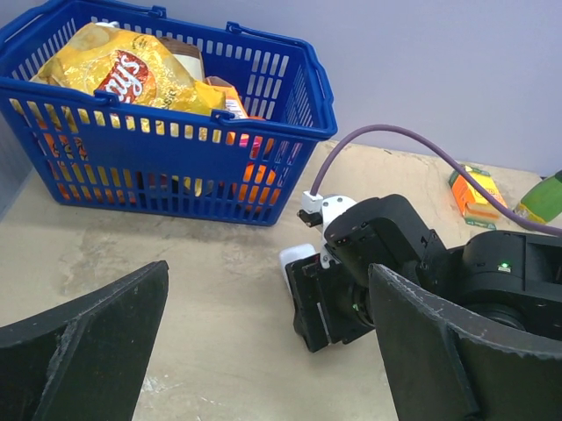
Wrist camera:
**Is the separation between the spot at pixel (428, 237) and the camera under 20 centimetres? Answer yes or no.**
No

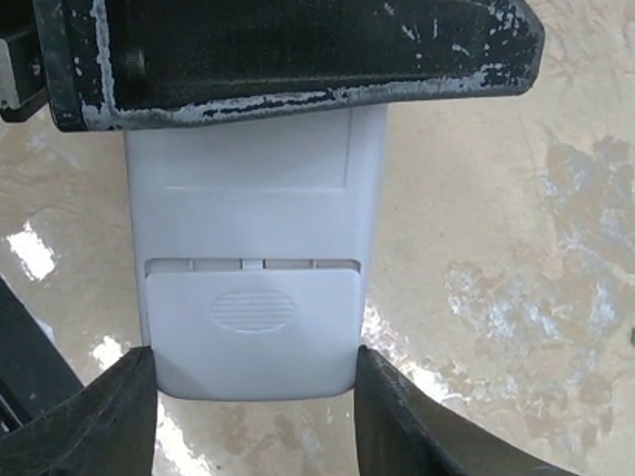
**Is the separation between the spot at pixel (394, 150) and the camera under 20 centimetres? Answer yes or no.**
No

